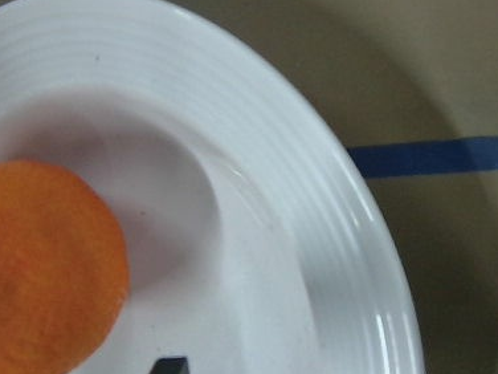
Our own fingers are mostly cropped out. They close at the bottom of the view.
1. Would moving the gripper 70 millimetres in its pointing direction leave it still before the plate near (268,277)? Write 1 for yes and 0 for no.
0
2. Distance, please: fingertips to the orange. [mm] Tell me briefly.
Around 103 millimetres, I'd say.
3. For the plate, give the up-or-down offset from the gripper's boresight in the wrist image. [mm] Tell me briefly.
Approximately 11 millimetres up.
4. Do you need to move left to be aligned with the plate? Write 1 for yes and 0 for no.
1
